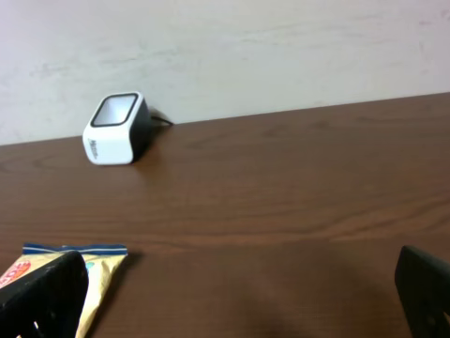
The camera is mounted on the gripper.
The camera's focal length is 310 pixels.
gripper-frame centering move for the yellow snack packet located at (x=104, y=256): left 13.3cm and down 13.5cm
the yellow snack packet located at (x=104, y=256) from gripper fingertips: 25.1cm
